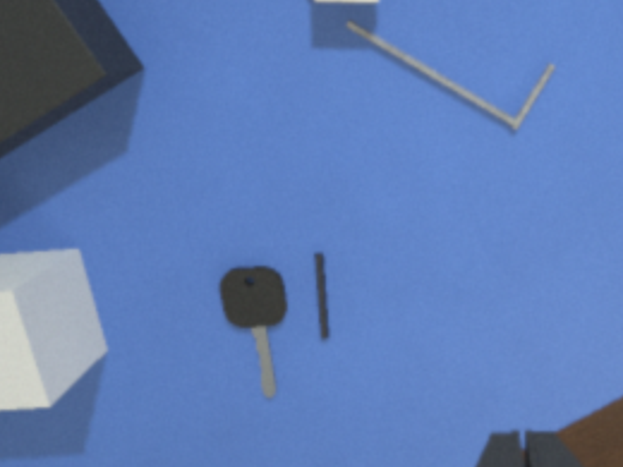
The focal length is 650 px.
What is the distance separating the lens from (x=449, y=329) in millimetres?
256

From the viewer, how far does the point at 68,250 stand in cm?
27.7

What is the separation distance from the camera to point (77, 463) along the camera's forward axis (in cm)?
31.3

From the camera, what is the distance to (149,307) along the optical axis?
0.280 meters

